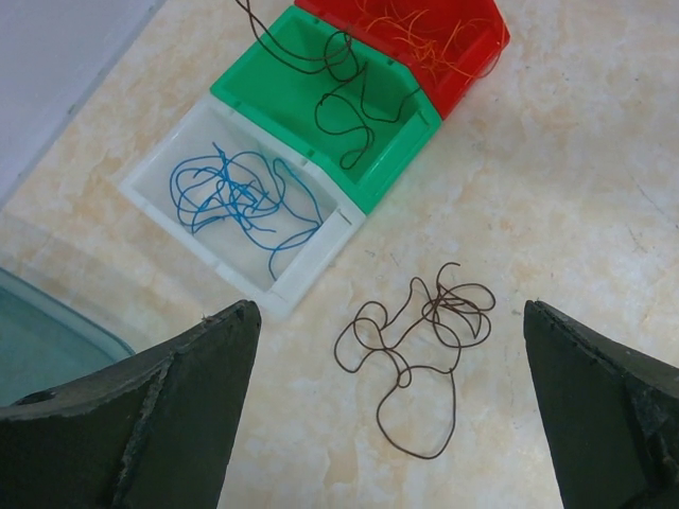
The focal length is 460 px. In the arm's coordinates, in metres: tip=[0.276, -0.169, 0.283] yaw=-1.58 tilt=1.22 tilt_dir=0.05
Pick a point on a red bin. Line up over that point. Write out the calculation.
Red bin: pixel (442, 36)
Going straight down, the gripper lands at: (439, 378)
Error right in the picture ~ 0.017 m
Error up in the picture ~ 0.332 m
Picture right, in the arm's axes = (cos(yaw), sin(yaw)) = (cos(-1.58), sin(-1.58)) = (-0.009, -1.000)
Picture up, in the arm's axes = (-sin(yaw), cos(yaw)) = (1.000, -0.009)
Move = error right * picture right + error up * picture up = 0.017 * (-0.009, -1.000) + 0.332 * (1.000, -0.009) = (0.332, -0.020) m
Goal = tip + move = (0.276, -0.169) + (0.332, -0.020) = (0.608, -0.189) m
Distance to move = sqrt(0.332**2 + (-0.020)**2) = 0.333 m
Lined up to begin with (within 0.02 m)? 0.333 >= 0.02, so no
